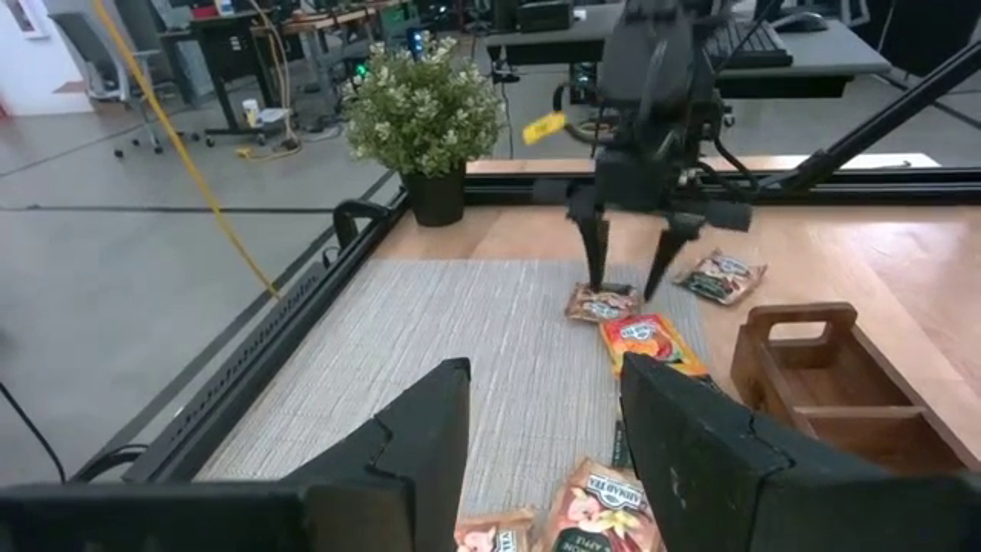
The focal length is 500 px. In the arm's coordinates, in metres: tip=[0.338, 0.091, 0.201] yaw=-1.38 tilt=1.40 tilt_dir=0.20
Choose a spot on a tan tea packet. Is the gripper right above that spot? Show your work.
Tan tea packet: at (498, 526)
Where the gripper would land: below the image
Gap right in the image ≈ -0.026 m
Gap up in the image ≈ 0.096 m
Image right, in the arm's axes = (cos(yaw), sin(yaw)) = (cos(-1.38), sin(-1.38)) = (0.190, -0.982)
Image up, in the arm's axes = (-sin(yaw), cos(yaw)) = (0.982, 0.190)
Move = gap right · image right + gap up · image up = -0.026 · (0.190, -0.982) + 0.096 · (0.982, 0.190) = (0.089, 0.044) m
Target = tip + move = (0.338, 0.091) + (0.089, 0.044) = (0.427, 0.135) m
Length of the move = √(0.089² + 0.044²) = 0.099 m
Lined up (within 0.02 m)? 0.099 ≥ 0.02, so no
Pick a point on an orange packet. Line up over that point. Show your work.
Orange packet: at (641, 335)
Where the gripper would land: below the image
Gap right in the image ≈ 0.098 m
Gap up in the image ≈ 0.258 m
Image right, in the arm's axes = (cos(yaw), sin(yaw)) = (cos(-1.38), sin(-1.38)) = (0.190, -0.982)
Image up, in the arm's axes = (-sin(yaw), cos(yaw)) = (0.982, 0.190)
Move = gap right · image right + gap up · image up = 0.098 · (0.190, -0.982) + 0.258 · (0.982, 0.190) = (0.272, -0.047) m
Target = tip + move = (0.338, 0.091) + (0.272, -0.047) = (0.610, 0.044) m
Length of the move = √(0.272² + (-0.047)²) = 0.276 m
Already lined up (within 0.02 m)? 0.276 ≥ 0.02, so no
